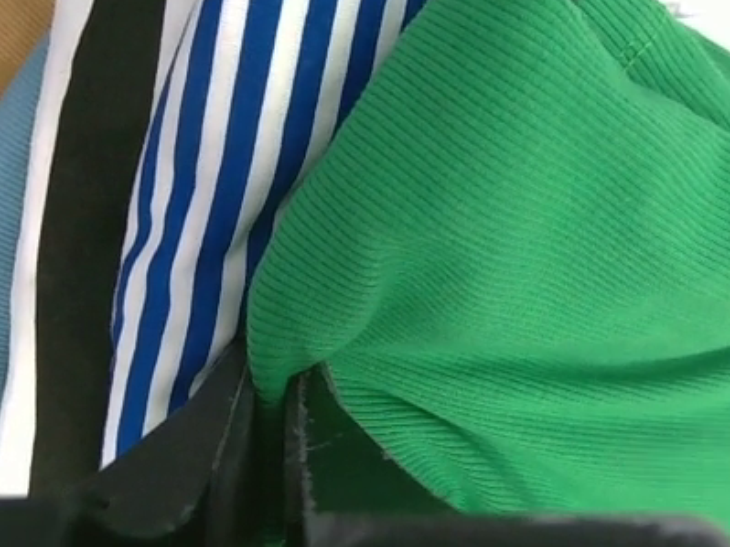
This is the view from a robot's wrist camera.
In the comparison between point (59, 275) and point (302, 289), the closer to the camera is point (302, 289).
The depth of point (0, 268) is 17.7 centimeters.
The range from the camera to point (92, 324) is 15.8 centimeters.
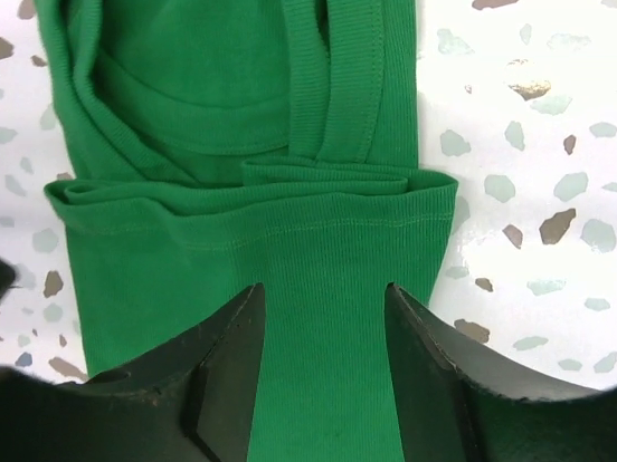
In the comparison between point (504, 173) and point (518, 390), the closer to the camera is point (518, 390).
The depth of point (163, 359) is 8.4 centimeters.
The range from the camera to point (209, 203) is 20.0 centimeters.
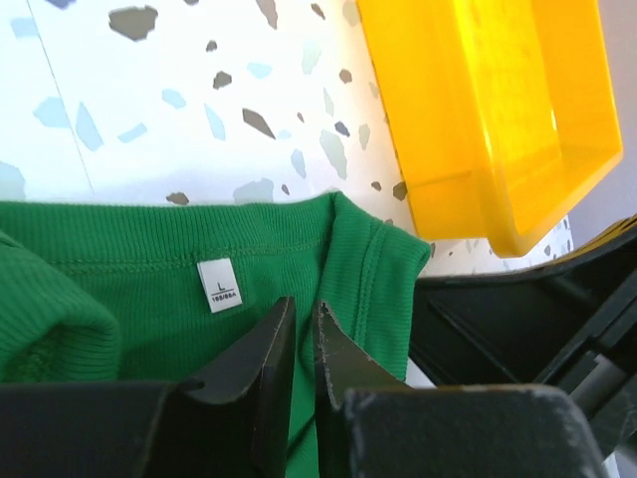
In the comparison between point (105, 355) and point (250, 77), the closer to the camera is point (105, 355).
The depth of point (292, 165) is 18.1 centimeters.
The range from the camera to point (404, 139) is 22.7 centimeters.
